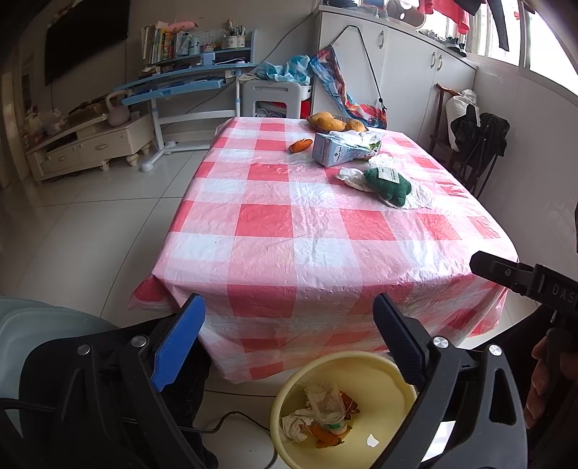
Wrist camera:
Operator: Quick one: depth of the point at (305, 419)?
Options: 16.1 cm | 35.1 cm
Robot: 35.1 cm
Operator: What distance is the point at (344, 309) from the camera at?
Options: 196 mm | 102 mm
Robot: 196 mm
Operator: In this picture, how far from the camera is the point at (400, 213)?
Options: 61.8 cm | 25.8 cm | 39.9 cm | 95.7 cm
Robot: 25.8 cm
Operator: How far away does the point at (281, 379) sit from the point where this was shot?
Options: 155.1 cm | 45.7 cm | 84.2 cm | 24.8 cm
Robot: 45.7 cm
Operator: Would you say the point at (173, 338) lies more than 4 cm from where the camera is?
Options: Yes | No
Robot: Yes
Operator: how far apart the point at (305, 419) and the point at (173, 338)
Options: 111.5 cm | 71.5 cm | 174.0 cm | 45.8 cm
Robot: 45.8 cm
